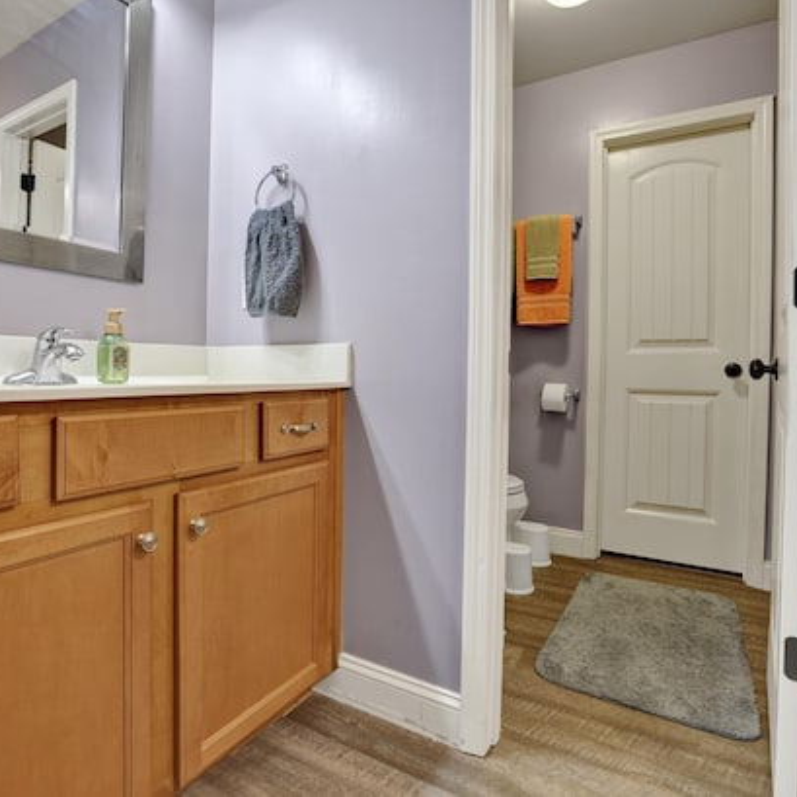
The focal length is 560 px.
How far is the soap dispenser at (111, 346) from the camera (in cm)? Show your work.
Endpoints: (113, 308), (113, 384)
True size ~ 17.9 cm
Size in the image = 384 - 308 = 76 px
Depth = focal length * true size / size in the image = 560 * 17.9 / 76 = 131.9 cm
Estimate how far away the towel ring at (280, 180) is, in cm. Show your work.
Endpoints: (287, 164), (255, 208)
True size ~ 15.6 cm
Size in the image = sqrt((287 - 255)**2 + (208 - 164)**2) = 54 px
Depth = focal length * true size / size in the image = 560 * 15.6 / 54 = 161.8 cm
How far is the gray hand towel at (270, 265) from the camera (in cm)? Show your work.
Endpoints: (283, 201), (283, 316)
True size ~ 32.0 cm
Size in the image = 316 - 201 = 115 px
Depth = focal length * true size / size in the image = 560 * 32.0 / 115 = 155.8 cm
